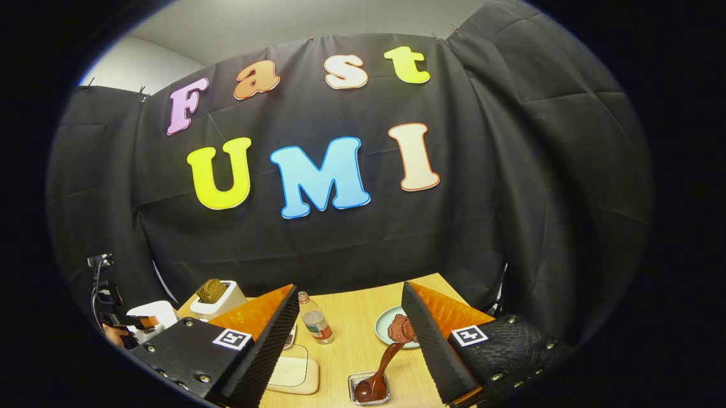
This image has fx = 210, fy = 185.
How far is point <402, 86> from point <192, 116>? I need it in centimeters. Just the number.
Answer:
105.4
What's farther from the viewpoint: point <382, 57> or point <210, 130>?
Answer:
point <382, 57>
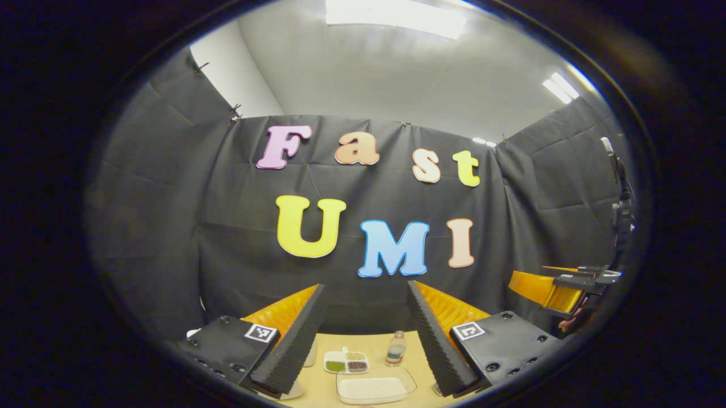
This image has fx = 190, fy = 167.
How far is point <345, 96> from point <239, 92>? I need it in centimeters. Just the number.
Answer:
150.4
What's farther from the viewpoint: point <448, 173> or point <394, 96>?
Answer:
point <394, 96>
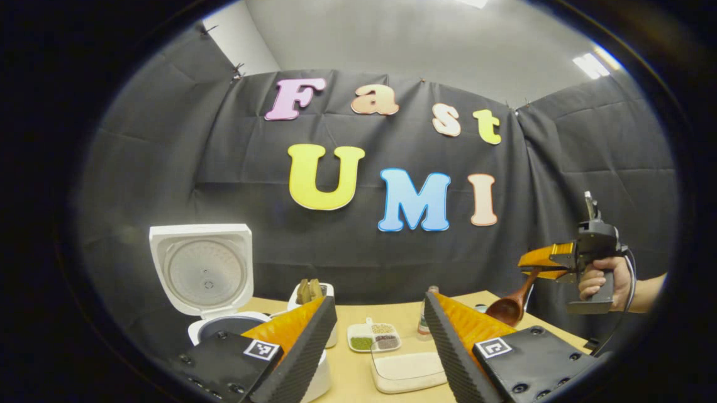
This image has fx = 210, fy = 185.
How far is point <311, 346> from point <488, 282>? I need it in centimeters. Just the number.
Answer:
129.8
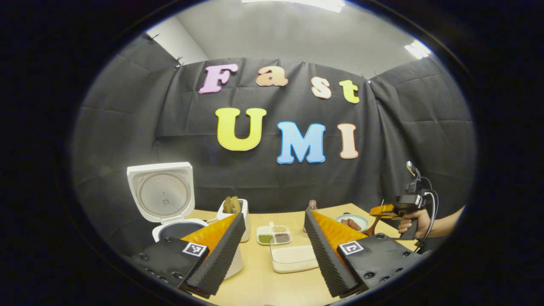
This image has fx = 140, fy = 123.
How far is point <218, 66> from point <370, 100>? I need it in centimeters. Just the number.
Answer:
151.5
